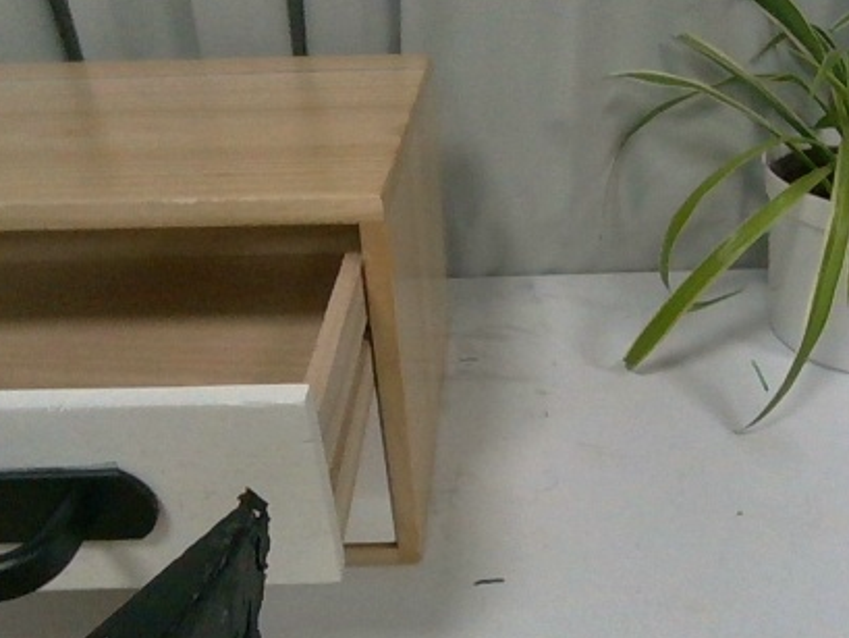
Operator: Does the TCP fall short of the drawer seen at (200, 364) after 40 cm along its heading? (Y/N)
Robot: N
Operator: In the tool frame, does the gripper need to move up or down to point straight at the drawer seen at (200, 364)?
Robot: down
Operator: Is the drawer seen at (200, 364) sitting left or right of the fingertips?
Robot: left
